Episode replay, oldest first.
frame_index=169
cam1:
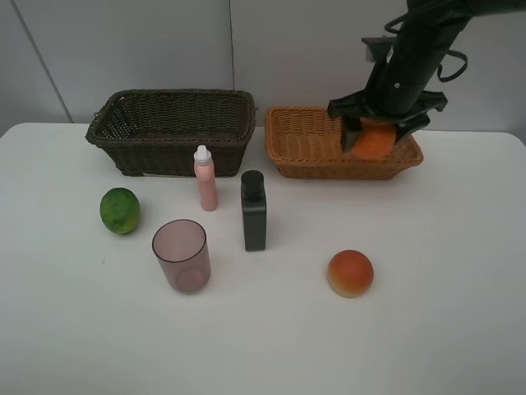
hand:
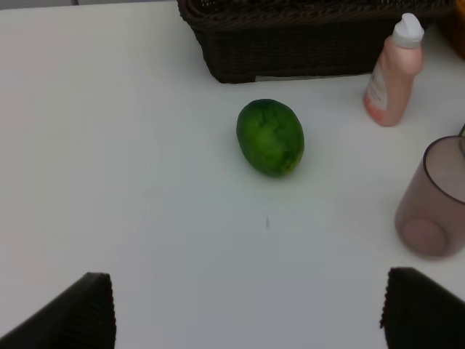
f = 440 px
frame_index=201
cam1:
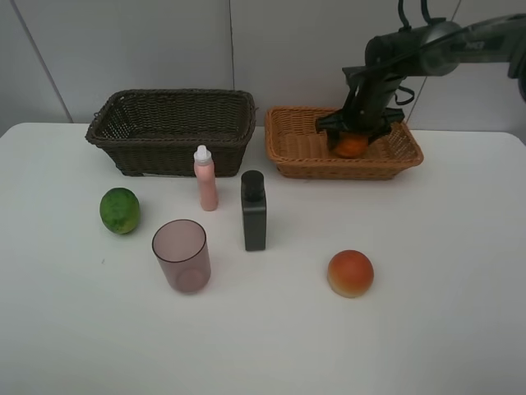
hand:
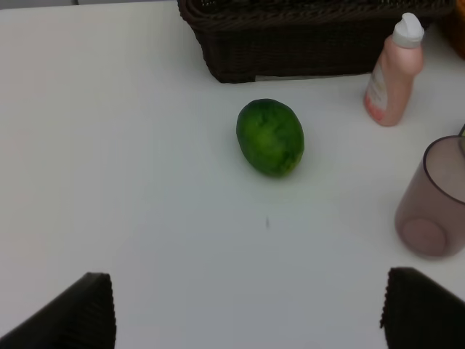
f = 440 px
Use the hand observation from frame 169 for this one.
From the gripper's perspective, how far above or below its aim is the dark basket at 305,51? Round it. up by 1 cm
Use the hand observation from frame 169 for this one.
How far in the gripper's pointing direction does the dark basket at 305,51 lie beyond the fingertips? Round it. about 41 cm
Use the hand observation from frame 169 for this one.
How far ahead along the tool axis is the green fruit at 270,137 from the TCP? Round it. about 30 cm
